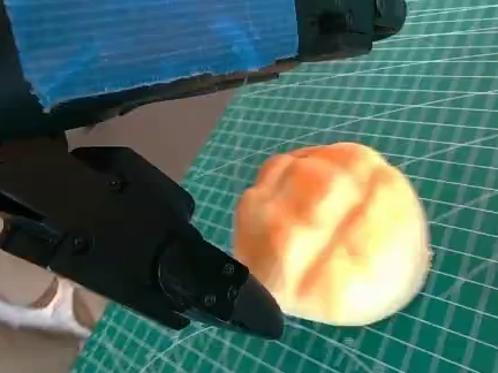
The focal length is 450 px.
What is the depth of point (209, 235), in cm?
24.6
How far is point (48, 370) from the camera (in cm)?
70.9
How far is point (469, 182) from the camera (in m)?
0.19
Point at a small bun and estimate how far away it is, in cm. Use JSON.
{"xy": [336, 231], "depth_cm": 15.7}
